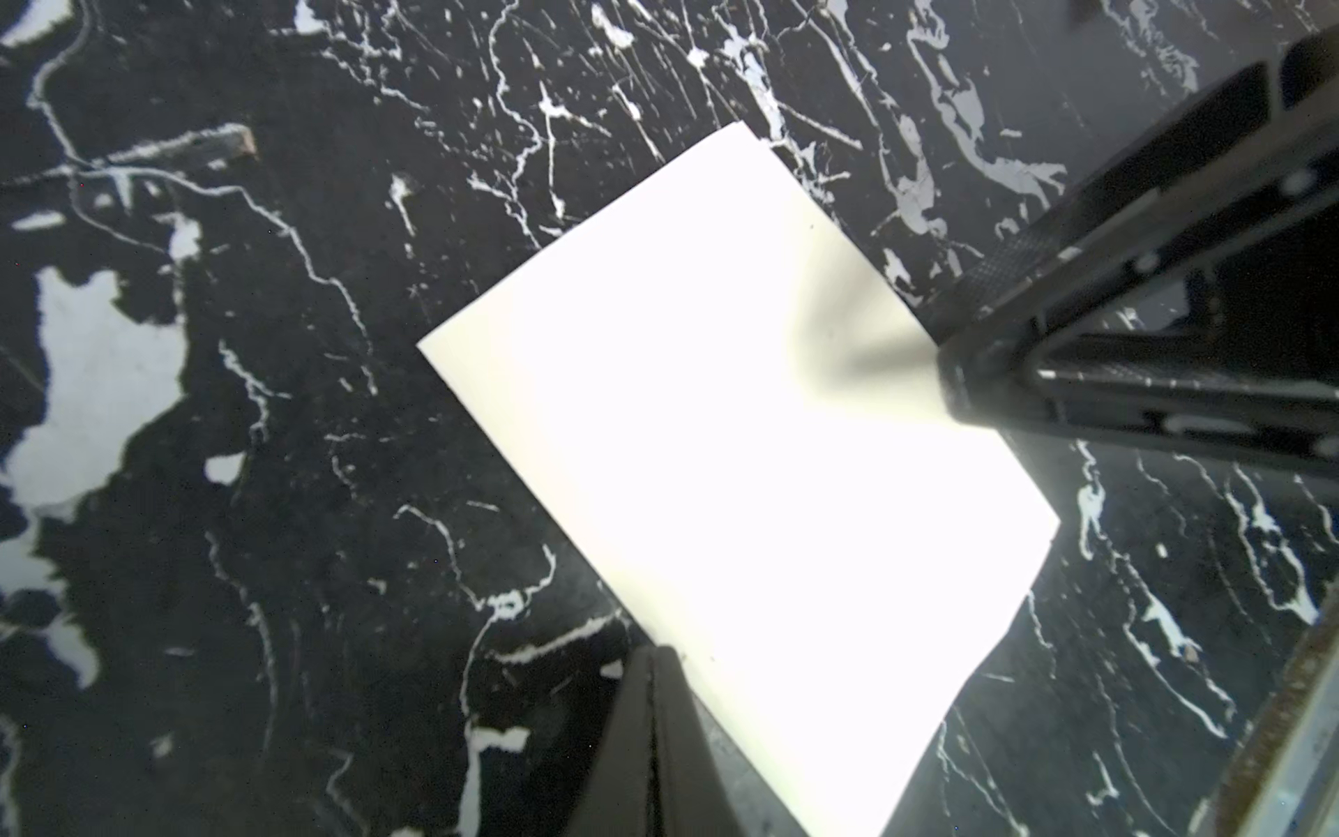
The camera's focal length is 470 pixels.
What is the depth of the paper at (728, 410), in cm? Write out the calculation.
Physical size ≈ 14.3 cm
Opposite edges: (580, 226), (956, 694)
Apparent size = √((956 - 580)² + (694 - 226)²) = 600 px
Depth = focal length · physical size / apparent size = 470 · 14.3 / 600 = 11.2 cm
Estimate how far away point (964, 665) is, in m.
0.119
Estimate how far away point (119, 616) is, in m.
0.079
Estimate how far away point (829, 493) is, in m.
0.117
